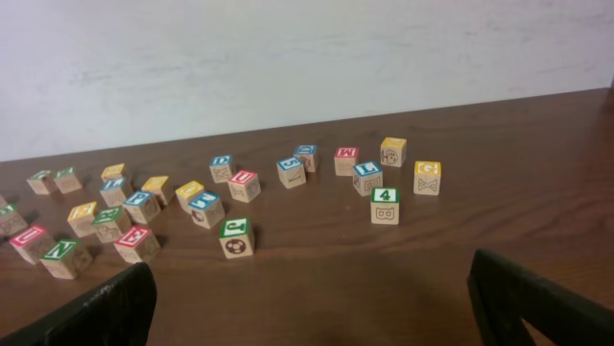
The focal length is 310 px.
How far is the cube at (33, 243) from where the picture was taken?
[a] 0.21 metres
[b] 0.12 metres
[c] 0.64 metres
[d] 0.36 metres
d
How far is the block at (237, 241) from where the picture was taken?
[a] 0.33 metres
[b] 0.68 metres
a
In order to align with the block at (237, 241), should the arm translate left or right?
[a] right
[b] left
b
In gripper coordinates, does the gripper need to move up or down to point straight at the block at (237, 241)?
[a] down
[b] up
a
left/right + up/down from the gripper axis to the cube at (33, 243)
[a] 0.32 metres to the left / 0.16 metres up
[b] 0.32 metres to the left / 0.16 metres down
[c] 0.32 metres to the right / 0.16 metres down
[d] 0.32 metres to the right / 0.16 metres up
b
